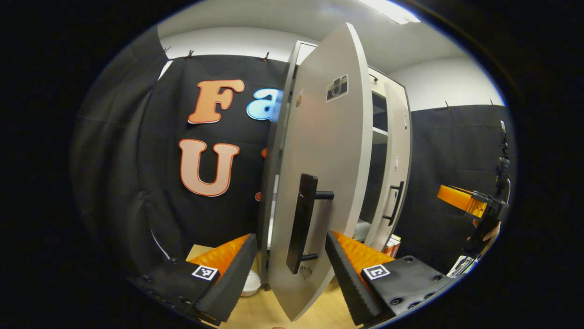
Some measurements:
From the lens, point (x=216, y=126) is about 0.666 m away.
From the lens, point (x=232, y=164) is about 0.715 m away.
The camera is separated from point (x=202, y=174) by 0.667 m.
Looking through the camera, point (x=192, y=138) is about 0.630 m away.
